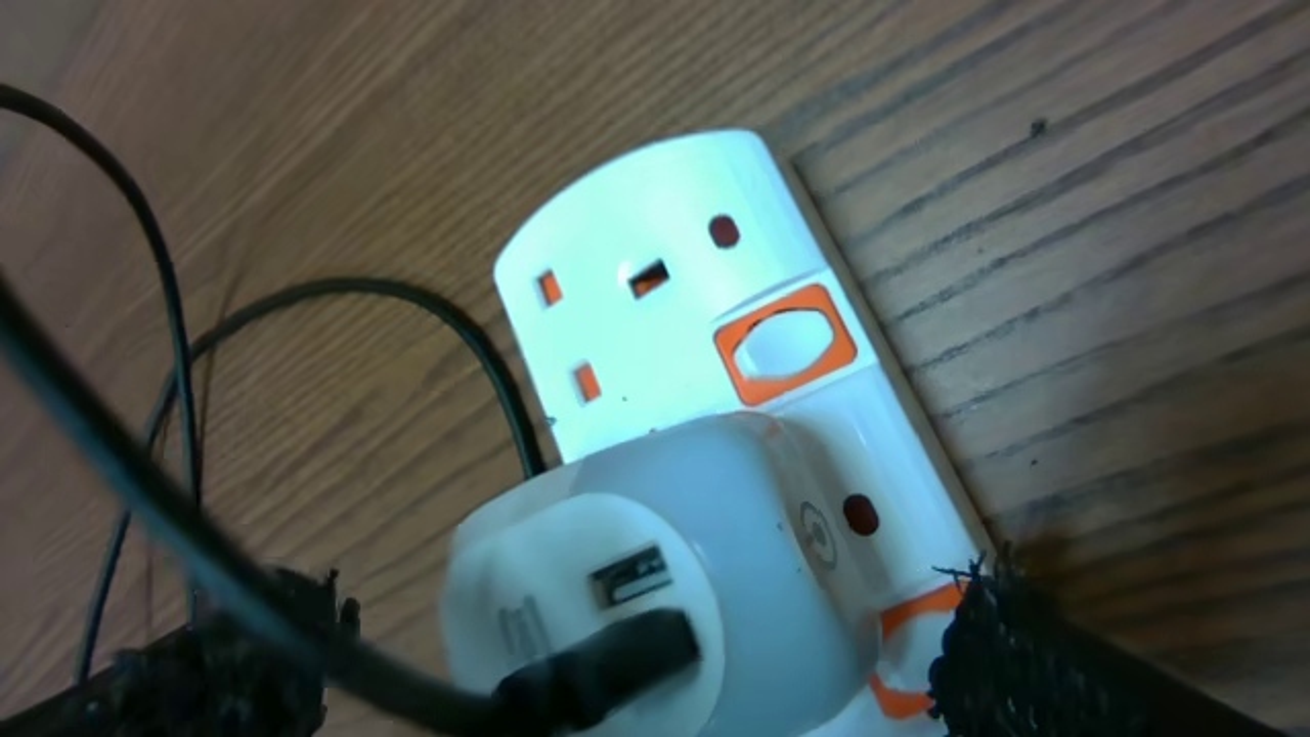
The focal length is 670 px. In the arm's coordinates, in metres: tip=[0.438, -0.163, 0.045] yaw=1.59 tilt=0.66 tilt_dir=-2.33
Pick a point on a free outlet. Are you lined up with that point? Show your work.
Free outlet: at (617, 308)
Going straight down, the gripper lands at: (647, 609)
Gap right in the image ≈ -0.023 m
Gap up in the image ≈ 0.047 m
Image right, in the arm's axes = (cos(yaw), sin(yaw)) = (cos(1.59), sin(1.59)) = (-0.019, 1.000)
Image up, in the arm's axes = (-sin(yaw), cos(yaw)) = (-1.000, -0.019)
Move = gap right × image right + gap up × image up = -0.023 × (-0.019, 1.000) + 0.047 × (-1.000, -0.019) = (-0.047, -0.024) m
New position = tip + move = (0.438, -0.163) + (-0.047, -0.024) = (0.391, -0.187) m
Distance to move = √((-0.047)² + (-0.024)²) = 0.053 m
Lined up (within 0.02 m)? 0.053 ≥ 0.02, so no
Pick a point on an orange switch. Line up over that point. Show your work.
Orange switch: at (911, 635)
Going straight down, the gripper lands at: (647, 609)
Gap right in the image ≈ 0.031 m
Gap up in the image ≈ -0.007 m
Image right, in the arm's axes = (cos(yaw), sin(yaw)) = (cos(1.59), sin(1.59)) = (-0.019, 1.000)
Image up, in the arm's axes = (-sin(yaw), cos(yaw)) = (-1.000, -0.019)
Move = gap right × image right + gap up × image up = 0.031 × (-0.019, 1.000) + (-0.007) × (-1.000, -0.019) = (0.006, 0.031) m
New position = tip + move = (0.438, -0.163) + (0.006, 0.031) = (0.444, -0.132) m
Distance to move = √(0.006² + 0.031²) = 0.032 m
Already lined up (within 0.02 m)? 0.032 ≥ 0.02, so no
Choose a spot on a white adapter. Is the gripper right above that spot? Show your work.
White adapter: at (617, 541)
Going straight down, the gripper lands at: (647, 609)
Gap right in the image ≈ -0.002 m
Gap up in the image ≈ 0.011 m
Image right, in the arm's axes = (cos(yaw), sin(yaw)) = (cos(1.59), sin(1.59)) = (-0.019, 1.000)
Image up, in the arm's axes = (-sin(yaw), cos(yaw)) = (-1.000, -0.019)
Move = gap right × image right + gap up × image up = -0.002 × (-0.019, 1.000) + 0.011 × (-1.000, -0.019) = (-0.011, -0.002) m
New position = tip + move = (0.438, -0.163) + (-0.011, -0.002) = (0.427, -0.165) m
Distance to move = √((-0.011)² + (-0.002)²) = 0.011 m
Lined up (within 0.02 m)? 0.011 < 0.02, so yes
